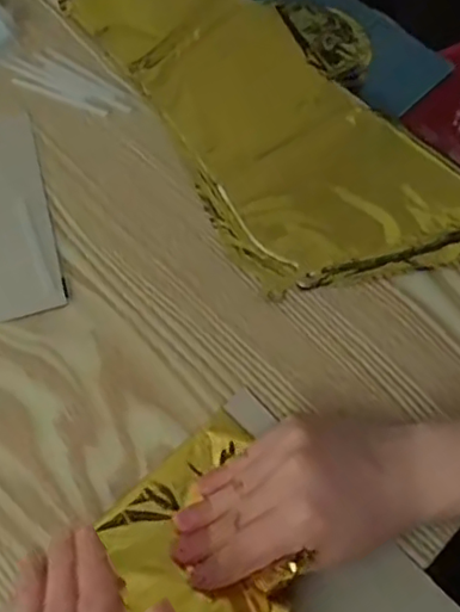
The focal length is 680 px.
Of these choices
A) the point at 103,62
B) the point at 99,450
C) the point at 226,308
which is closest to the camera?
the point at 99,450

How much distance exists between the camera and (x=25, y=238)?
441mm

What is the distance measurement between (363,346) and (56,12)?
36.5cm

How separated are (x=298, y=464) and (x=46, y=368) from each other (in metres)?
0.163

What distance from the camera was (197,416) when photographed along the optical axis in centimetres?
39.9

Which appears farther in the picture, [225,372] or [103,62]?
[103,62]

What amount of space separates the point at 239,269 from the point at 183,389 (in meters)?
0.088

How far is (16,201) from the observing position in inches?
17.85

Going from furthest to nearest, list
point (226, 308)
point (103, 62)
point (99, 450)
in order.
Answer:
point (103, 62)
point (226, 308)
point (99, 450)

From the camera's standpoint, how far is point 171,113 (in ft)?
1.620

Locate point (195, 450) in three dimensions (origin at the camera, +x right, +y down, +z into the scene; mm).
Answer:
(-20, 80, 390)

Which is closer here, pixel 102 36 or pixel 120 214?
pixel 120 214

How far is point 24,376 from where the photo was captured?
0.406 m

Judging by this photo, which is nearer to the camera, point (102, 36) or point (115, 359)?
point (115, 359)

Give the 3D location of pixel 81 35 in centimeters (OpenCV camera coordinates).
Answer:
(-11.9, -21.8, 52.6)

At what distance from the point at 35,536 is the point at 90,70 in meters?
0.332

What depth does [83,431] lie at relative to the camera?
39.5 cm

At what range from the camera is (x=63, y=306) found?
42.3cm

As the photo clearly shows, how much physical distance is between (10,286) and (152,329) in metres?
0.094

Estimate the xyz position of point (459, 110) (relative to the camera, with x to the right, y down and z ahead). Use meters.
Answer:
(0.340, -0.290, 0.981)

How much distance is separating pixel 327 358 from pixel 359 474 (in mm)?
90

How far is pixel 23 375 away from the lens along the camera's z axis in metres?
0.406

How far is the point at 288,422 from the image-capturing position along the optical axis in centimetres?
36.5
